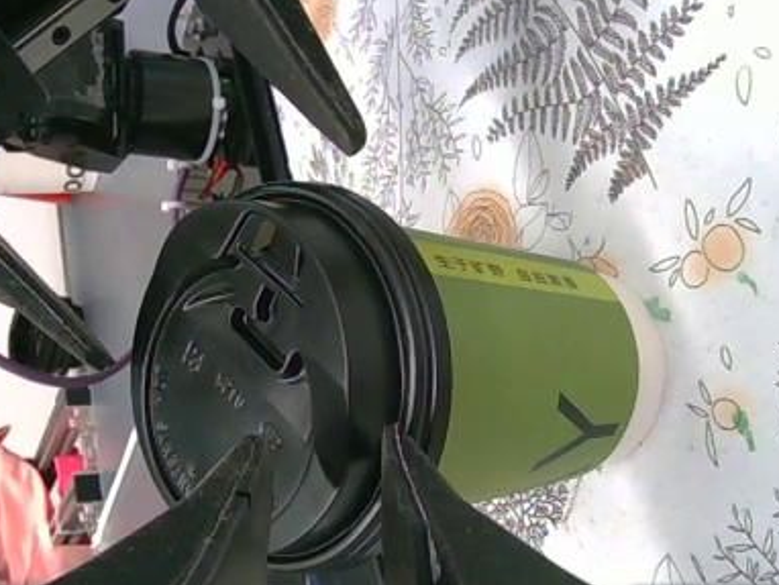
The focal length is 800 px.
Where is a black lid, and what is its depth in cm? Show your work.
Position in the image: (280, 314)
Edges: (288, 186), (288, 567)
Apparent size = 567 - 186 = 381 px
Physical size ≈ 8.1 cm
Depth = focal length · physical size / apparent size = 800 · 8.1 / 381 = 17.0 cm
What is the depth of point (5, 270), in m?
0.178
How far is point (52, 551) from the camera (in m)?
0.979
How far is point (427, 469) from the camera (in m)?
0.123
